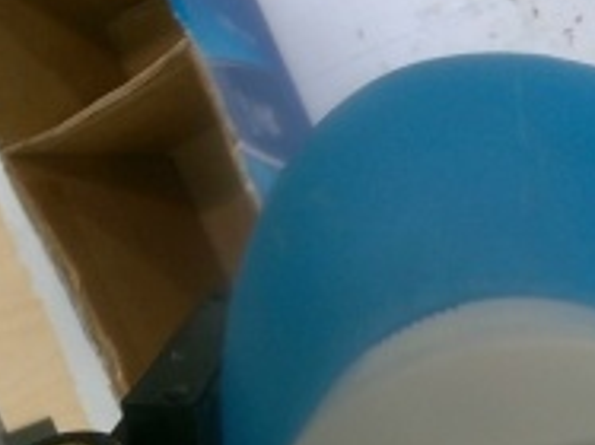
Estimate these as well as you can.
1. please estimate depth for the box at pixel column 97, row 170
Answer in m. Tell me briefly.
0.377 m, roughly.
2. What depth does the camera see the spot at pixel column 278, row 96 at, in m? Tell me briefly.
0.397 m from the camera.
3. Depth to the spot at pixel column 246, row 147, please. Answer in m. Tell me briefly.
Its depth is about 0.301 m.
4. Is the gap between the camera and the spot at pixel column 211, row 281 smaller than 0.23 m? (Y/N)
N
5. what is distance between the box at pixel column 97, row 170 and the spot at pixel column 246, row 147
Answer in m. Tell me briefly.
Best guess: 0.111 m.
